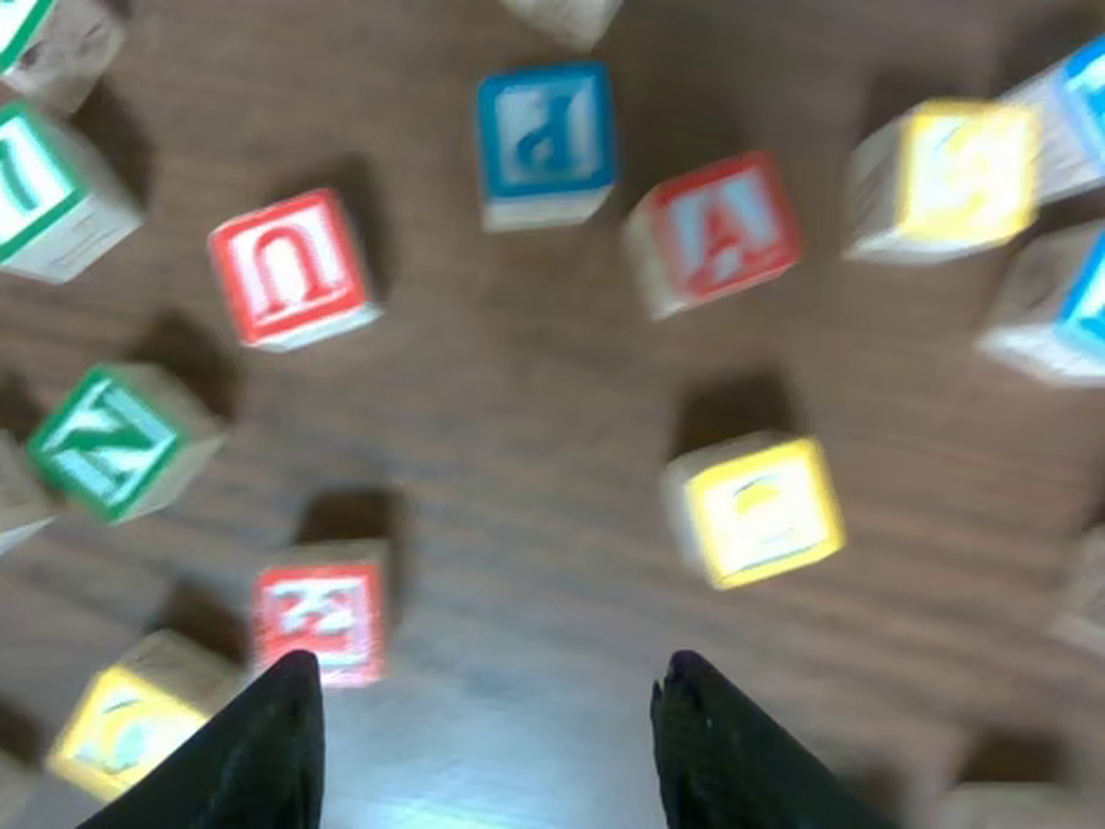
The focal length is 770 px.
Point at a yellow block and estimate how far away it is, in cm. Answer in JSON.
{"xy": [764, 509], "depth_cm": 18.6}
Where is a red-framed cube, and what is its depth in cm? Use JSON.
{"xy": [286, 257], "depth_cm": 18.4}
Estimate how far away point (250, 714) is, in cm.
7.5
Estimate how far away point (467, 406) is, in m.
0.215
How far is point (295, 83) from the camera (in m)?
0.212
